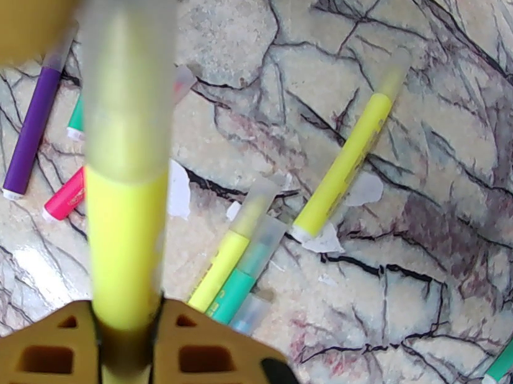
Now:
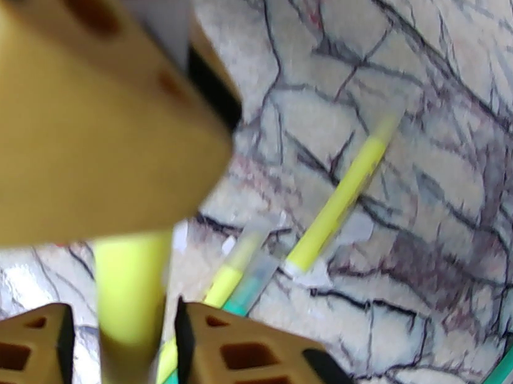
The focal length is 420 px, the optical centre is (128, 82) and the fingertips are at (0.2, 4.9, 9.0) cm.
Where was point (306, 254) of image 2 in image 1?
[314, 218]
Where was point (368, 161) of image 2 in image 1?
[374, 120]
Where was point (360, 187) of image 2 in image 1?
[367, 146]
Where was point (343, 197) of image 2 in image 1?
[350, 157]
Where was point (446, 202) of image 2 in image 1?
[458, 161]
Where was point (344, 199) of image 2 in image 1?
[351, 160]
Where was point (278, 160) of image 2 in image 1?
[281, 120]
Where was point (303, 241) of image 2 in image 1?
[310, 204]
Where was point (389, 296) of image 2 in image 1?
[403, 261]
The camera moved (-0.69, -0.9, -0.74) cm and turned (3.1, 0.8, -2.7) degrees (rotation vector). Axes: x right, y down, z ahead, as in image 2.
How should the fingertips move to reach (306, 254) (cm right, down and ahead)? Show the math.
Same point in image 1: (314, 218)
Lens distortion: small
Without the rotation = (314, 218) rotated by (-3.1, -0.8, 2.7) degrees = (303, 251)
Disparity in x = 303 - 306 = -3 px, too small to triangulate
Estimated depth ≈ 20.7 cm
Right of the camera ≈ 10.2 cm
Down from the camera ≈ 9.8 cm
From the fingertips = (right, down, depth) - fingertips = (10.2, 9.8, 20.7) - (0.2, 4.9, 9.0) = (10.0, 4.9, 11.7) cm
If I closed now, would that point be between the fingertips? no
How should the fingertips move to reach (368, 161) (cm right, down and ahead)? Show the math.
Same point in image 1: (374, 120)
Lens distortion: small
Without the rotation = (374, 120) rotated by (-3.1, -0.8, 2.7) degrees = (365, 154)
Disparity in y = 154 - 161 = -7 px, too small to triangulate
Estimated depth ≈ 21.7 cm
Right of the camera ≈ 14.6 cm
Down from the camera ≈ 4.8 cm
From the fingertips = (right, down, depth) - fingertips = (14.6, 4.8, 21.7) - (0.2, 4.9, 9.0) = (14.4, -0.1, 12.7) cm
If I closed now, would that point be between the fingertips? no
